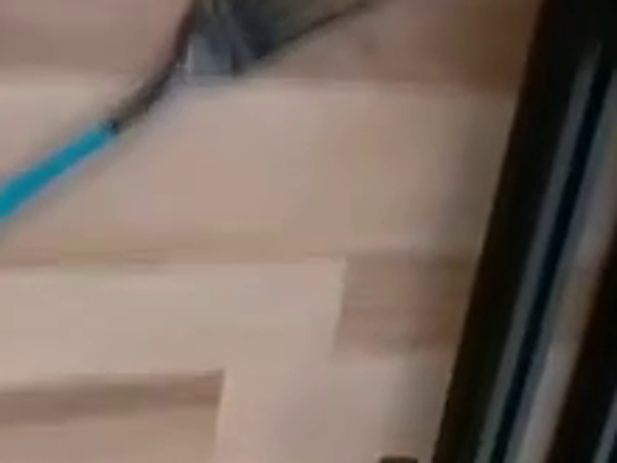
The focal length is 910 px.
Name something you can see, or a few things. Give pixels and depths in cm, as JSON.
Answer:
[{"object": "blue-handled fork", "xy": [46, 178], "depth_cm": 23.7}]

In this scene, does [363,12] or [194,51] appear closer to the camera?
[194,51]

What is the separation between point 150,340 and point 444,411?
0.404 ft

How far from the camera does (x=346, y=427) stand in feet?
1.055

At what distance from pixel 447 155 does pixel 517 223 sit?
1.30 inches

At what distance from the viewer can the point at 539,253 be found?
1.027ft

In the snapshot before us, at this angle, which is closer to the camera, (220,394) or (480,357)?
(220,394)

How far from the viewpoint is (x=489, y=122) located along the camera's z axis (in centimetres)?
31.0

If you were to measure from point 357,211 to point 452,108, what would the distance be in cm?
4.3

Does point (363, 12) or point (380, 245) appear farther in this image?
point (380, 245)

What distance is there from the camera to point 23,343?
25.1 cm

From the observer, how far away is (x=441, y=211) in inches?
12.29

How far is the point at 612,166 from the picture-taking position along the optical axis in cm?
32.6

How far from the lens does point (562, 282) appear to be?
32.2cm

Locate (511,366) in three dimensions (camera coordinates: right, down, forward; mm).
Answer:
(67, 46, 324)

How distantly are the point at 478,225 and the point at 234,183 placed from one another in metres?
0.093

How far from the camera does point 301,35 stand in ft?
0.872

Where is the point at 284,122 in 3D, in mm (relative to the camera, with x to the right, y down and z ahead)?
(-8, -31, 272)
